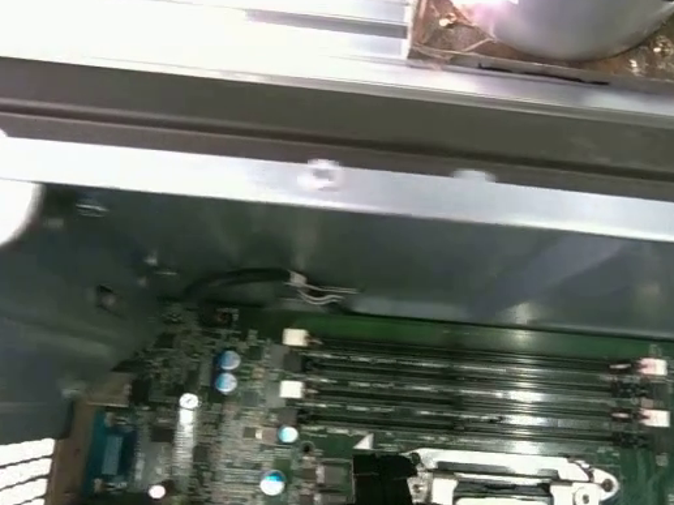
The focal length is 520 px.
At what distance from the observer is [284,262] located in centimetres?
16.8

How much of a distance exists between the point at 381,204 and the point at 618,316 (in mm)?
152

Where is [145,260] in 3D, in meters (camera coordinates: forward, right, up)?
(0.154, -0.057, -0.002)

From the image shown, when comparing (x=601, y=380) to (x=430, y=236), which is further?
(x=601, y=380)

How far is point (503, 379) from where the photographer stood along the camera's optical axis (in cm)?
21.7

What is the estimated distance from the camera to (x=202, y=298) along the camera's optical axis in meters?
0.219

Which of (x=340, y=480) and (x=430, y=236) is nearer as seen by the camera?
(x=430, y=236)

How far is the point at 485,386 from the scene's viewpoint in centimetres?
21.6

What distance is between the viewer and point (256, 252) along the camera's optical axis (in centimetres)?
15.6

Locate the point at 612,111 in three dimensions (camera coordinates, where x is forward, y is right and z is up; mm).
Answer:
(285, 151, 77)

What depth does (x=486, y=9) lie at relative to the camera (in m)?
0.273

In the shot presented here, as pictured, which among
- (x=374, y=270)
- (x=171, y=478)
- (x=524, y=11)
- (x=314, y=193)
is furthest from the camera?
(x=524, y=11)

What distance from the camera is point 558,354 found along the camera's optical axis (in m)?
0.221

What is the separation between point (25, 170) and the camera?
7.7 cm

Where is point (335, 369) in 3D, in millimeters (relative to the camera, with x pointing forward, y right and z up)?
(214, -1, -49)

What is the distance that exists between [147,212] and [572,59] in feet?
0.817

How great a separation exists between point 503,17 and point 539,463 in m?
0.217

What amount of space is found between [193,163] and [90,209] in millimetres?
48

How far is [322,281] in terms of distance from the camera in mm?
190

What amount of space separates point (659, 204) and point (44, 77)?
96mm

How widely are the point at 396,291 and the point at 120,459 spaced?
12.7cm

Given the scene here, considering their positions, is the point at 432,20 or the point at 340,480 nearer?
the point at 340,480

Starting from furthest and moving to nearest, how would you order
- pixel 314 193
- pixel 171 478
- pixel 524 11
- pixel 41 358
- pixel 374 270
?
pixel 524 11 > pixel 171 478 > pixel 374 270 > pixel 41 358 > pixel 314 193
